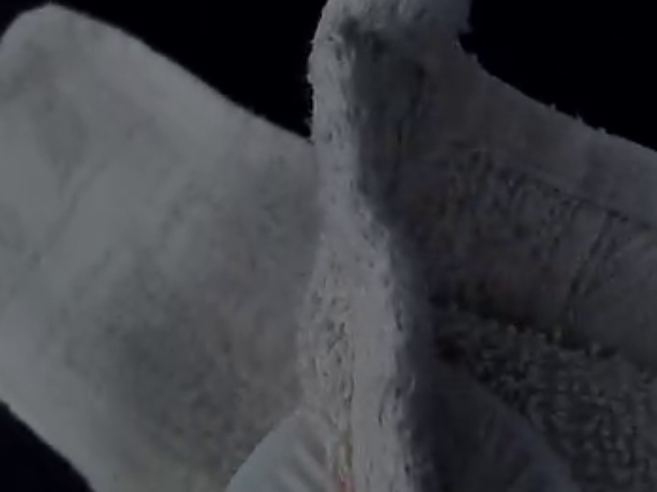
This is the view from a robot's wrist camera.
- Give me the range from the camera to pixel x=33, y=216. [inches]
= 10.3
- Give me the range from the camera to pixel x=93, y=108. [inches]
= 10.5
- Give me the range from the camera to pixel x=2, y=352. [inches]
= 10.0
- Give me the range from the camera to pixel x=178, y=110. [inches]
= 10.1
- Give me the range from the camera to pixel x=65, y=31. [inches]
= 10.8
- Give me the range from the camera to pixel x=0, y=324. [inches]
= 10.1
